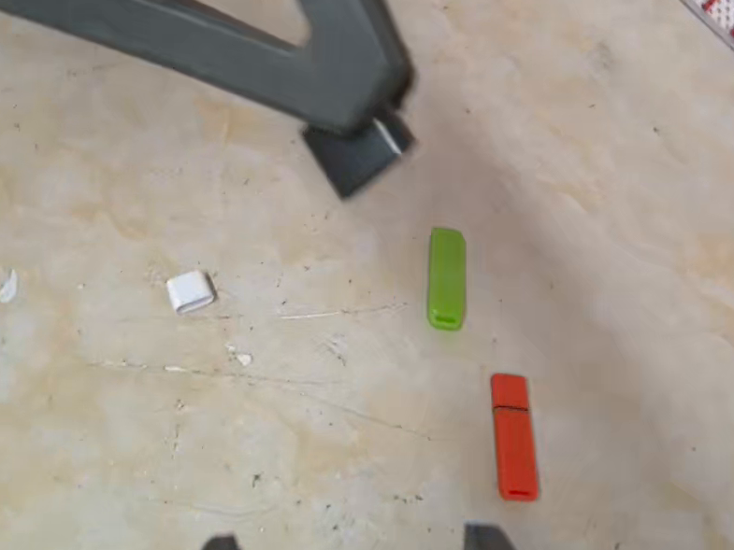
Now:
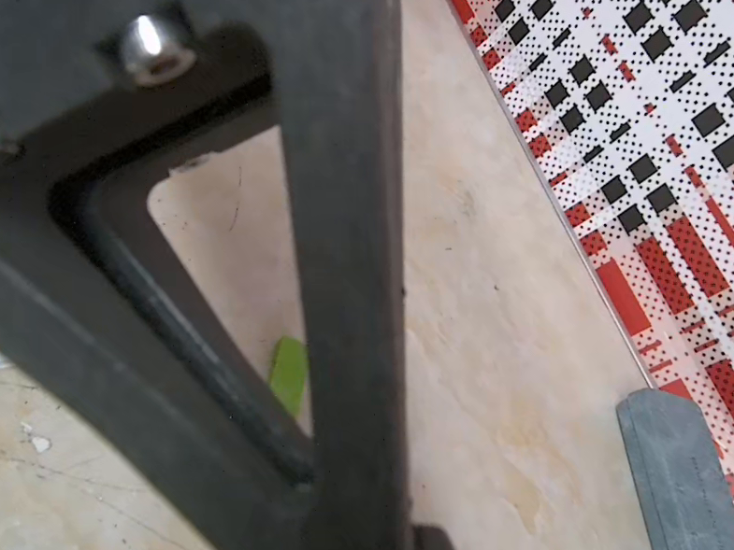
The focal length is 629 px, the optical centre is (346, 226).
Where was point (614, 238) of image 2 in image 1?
out of view
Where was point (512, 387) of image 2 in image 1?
[697, 223]
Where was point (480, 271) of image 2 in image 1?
[633, 117]
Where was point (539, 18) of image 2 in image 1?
out of view
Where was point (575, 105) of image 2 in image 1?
out of view
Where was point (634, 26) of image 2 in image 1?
out of view
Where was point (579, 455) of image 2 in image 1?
out of view
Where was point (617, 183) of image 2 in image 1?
out of view
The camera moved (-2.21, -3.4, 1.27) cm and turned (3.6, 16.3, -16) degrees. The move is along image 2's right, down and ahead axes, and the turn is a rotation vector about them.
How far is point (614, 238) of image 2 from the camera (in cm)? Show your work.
In image 1: out of view, so can't triangulate
Estimated depth ≈ 60.5 cm
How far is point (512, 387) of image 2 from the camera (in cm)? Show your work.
In image 1: (697, 223)
Lens distortion: small, but non-square pixels can throw off triangulation
Estimated depth ≈ 43.7 cm
